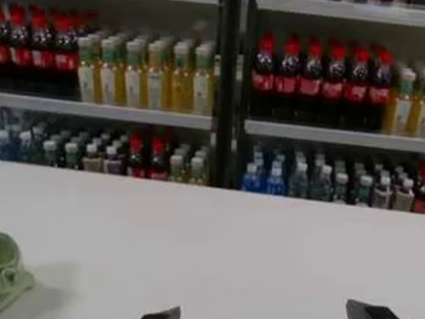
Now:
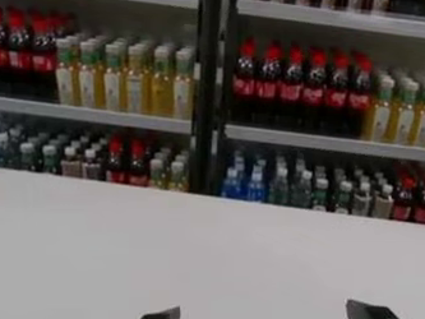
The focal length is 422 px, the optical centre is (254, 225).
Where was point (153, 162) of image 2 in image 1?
[173, 158]
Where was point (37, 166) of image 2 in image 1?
[59, 163]
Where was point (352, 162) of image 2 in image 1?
[372, 156]
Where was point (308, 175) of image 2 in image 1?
[327, 170]
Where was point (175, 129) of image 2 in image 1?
[195, 125]
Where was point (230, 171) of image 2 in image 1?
[249, 166]
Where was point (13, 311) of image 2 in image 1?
[52, 303]
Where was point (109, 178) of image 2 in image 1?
[129, 174]
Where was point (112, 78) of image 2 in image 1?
[133, 75]
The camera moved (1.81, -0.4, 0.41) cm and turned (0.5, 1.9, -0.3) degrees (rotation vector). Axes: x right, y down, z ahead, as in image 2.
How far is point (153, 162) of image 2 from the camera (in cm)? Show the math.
Same point in image 1: (173, 158)
Lens distortion: small
Without the rotation = (173, 158) rotated by (-0.5, -1.9, 0.3) degrees = (159, 161)
Shift in x = 159 - 153 = 6 px, too small to triangulate
Depth by eye ~ 139.4 cm
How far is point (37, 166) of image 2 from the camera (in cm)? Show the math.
Same point in image 1: (59, 163)
Lens distortion: small
Without the rotation = (59, 163) rotated by (-0.5, -1.9, 0.3) degrees = (42, 165)
Shift in x = 42 - 37 = 5 px, too small to triangulate
Depth by eye ~ 142.2 cm
